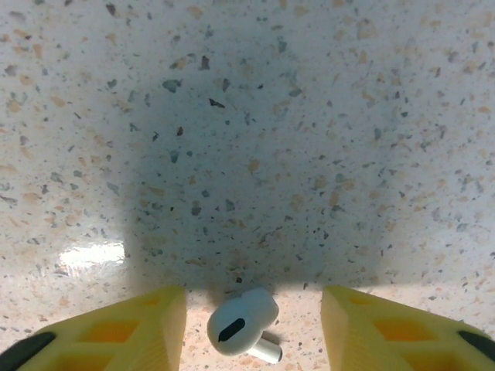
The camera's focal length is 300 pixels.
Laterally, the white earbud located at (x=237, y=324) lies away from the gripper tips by 0.2 inches left.
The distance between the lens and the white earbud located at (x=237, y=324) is 3.6 inches.
